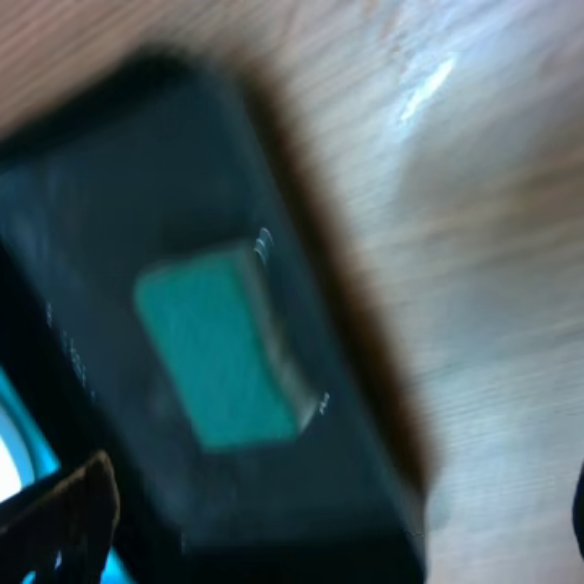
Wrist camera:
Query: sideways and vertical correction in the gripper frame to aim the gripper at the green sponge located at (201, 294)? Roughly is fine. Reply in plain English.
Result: Aligning the claw with the green sponge located at (201, 294) in the gripper's own frame takes 6 cm left and 3 cm down.
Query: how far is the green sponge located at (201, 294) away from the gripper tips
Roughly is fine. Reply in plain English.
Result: The Euclidean distance from the gripper fingertips to the green sponge is 16 cm.
